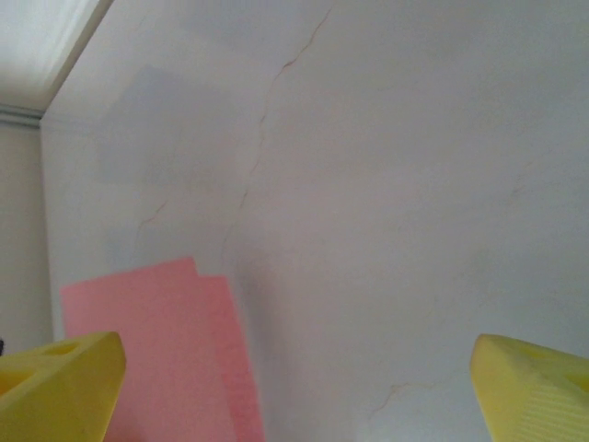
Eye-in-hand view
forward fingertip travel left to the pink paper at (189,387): 73 millimeters
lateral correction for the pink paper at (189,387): Left
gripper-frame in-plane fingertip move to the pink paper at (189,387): Left 62 millimeters; down 107 millimeters
